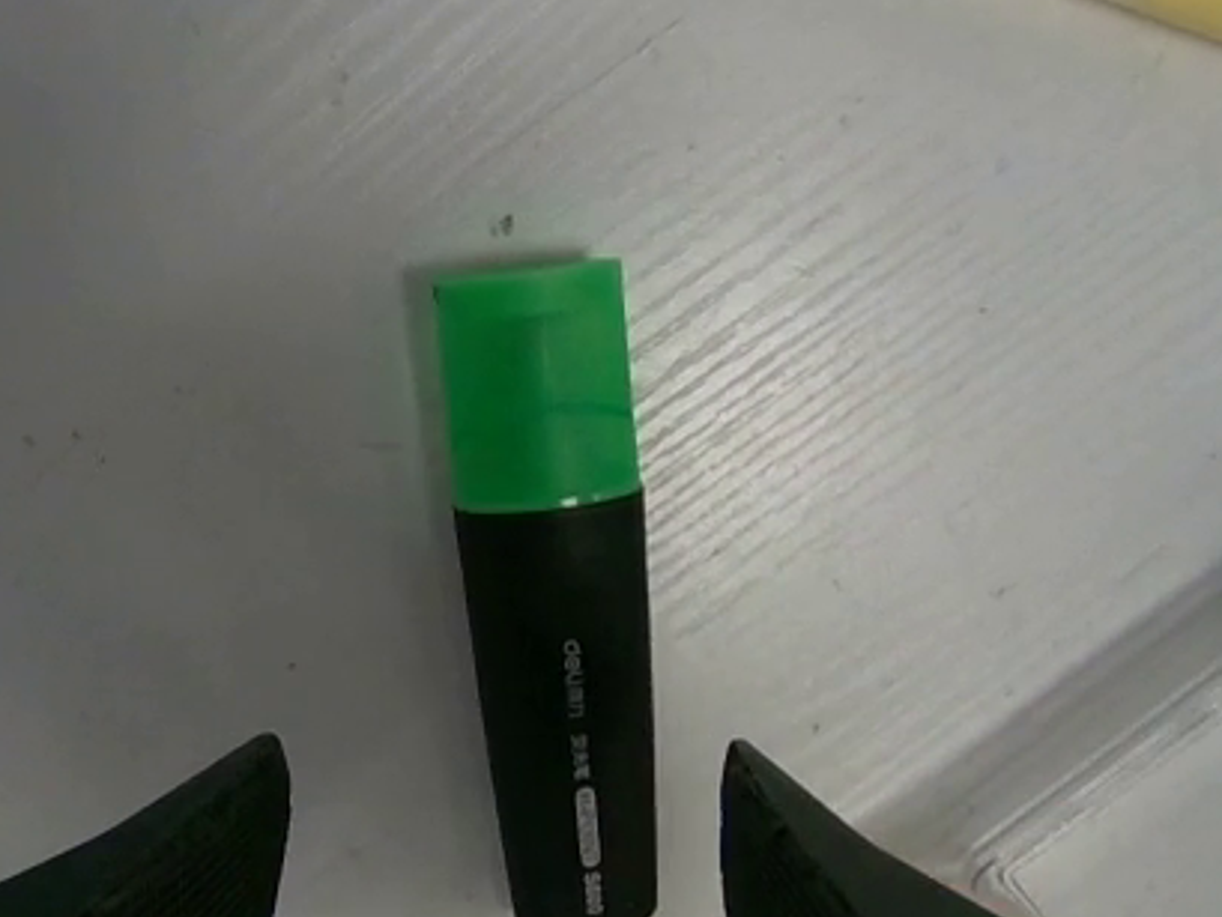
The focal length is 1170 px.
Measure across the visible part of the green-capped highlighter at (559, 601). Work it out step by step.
Actual size ≈ 2.6 cm
Edges: (470, 610), (645, 593)
Size in pixels = √((645 − 470)² + (610 − 593)²) = 176 px
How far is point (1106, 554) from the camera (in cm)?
19.6
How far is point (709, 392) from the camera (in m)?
0.177
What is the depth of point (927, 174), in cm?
17.2
